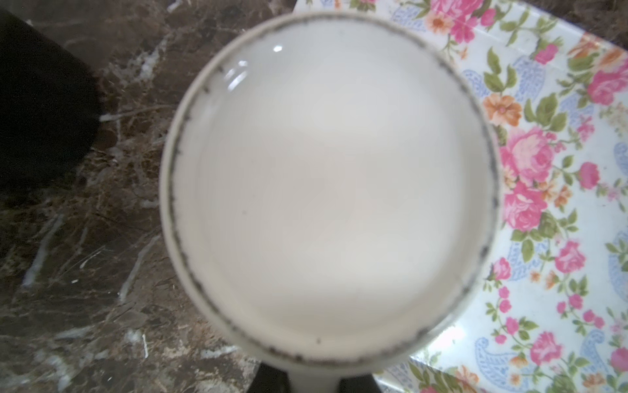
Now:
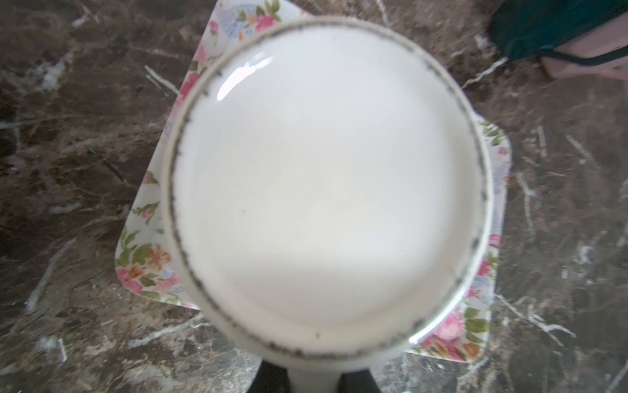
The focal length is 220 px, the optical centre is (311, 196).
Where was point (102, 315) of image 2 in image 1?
[179, 318]
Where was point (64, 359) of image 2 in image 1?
[146, 355]
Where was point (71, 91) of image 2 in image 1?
[163, 80]
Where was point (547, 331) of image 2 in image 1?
out of view
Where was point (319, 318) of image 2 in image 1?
moved
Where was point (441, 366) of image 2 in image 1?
out of view
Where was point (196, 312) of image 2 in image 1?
hidden
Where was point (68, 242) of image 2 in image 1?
[154, 237]
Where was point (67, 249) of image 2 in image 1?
[153, 245]
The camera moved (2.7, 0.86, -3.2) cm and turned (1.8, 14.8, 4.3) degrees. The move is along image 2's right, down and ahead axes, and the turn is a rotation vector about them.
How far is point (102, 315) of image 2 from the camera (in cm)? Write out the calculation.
In image 1: (179, 318)
Lens distortion: small, but non-square pixels can throw off triangulation
Depth by eye ≈ 13.5 cm
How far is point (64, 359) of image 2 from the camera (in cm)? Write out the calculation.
In image 1: (146, 355)
Lens distortion: small, but non-square pixels can throw off triangulation
Depth by eye ≈ 12.8 cm
